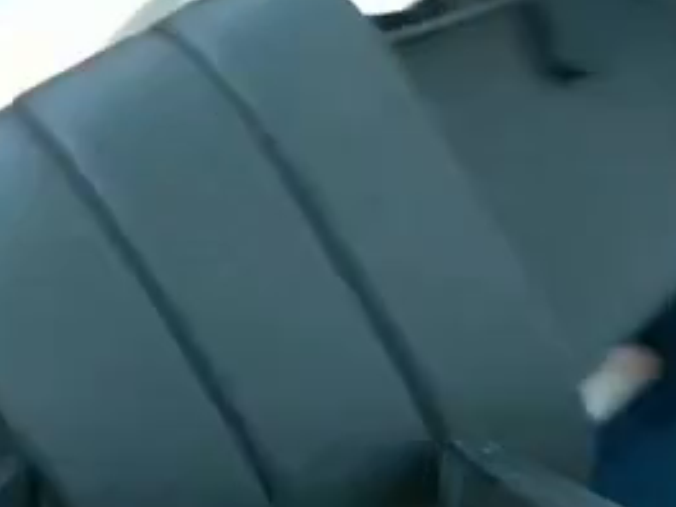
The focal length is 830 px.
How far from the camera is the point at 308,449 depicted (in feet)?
0.345

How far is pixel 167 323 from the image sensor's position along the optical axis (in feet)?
0.331

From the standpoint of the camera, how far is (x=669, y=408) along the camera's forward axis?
88.3 cm

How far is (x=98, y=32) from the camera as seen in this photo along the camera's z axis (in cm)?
49.1

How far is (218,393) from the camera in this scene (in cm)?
10.1

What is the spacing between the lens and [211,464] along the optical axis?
100mm

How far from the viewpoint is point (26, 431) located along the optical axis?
0.308 ft

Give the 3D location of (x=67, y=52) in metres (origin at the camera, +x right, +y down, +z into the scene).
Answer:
(-0.166, -0.124, 0.501)

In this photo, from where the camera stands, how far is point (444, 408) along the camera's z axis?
0.370ft

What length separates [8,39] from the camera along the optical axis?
20.47 inches
